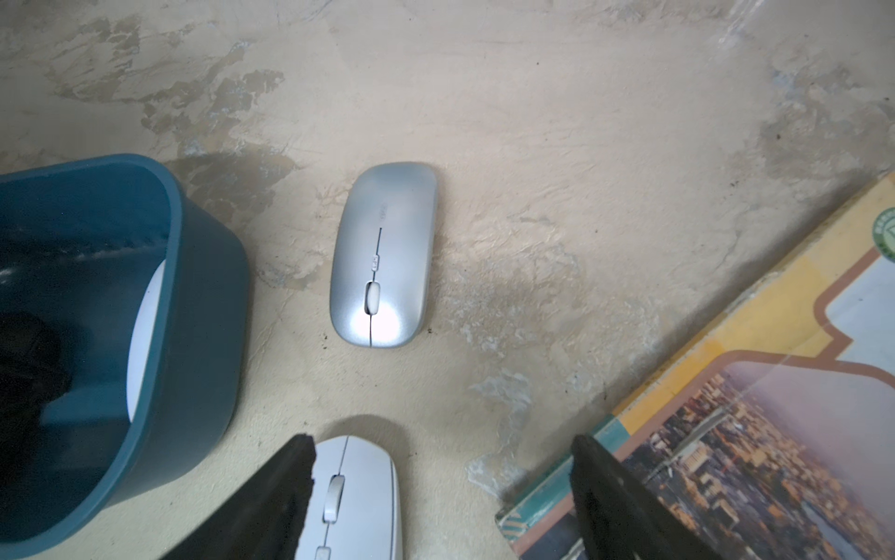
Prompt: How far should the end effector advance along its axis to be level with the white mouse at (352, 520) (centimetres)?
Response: 1.7 centimetres

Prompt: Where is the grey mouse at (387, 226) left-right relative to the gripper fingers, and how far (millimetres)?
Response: left: 33 millimetres

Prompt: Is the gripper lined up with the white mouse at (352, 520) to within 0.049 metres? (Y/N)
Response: N

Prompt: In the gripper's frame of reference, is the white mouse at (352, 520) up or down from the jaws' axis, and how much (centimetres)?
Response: down: 6.4 centimetres

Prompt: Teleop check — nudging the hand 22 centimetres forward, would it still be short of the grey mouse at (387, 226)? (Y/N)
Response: N

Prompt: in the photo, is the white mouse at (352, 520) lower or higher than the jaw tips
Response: lower

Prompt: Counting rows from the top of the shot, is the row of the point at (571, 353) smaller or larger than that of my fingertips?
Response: smaller

